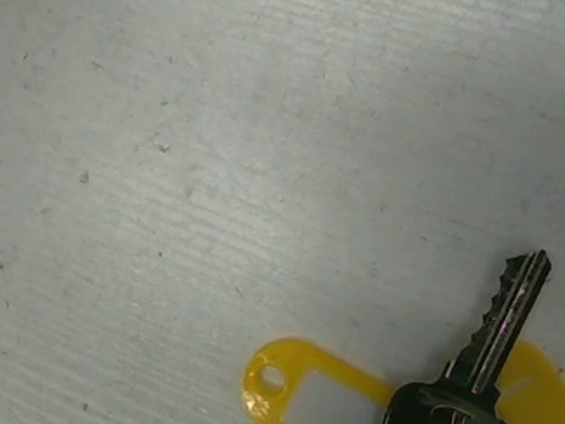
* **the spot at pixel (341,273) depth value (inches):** 5.4
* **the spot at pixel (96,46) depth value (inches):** 5.3
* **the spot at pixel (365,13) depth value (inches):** 4.8
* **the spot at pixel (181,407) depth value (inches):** 6.1
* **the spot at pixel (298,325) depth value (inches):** 5.6
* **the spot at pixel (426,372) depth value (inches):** 5.4
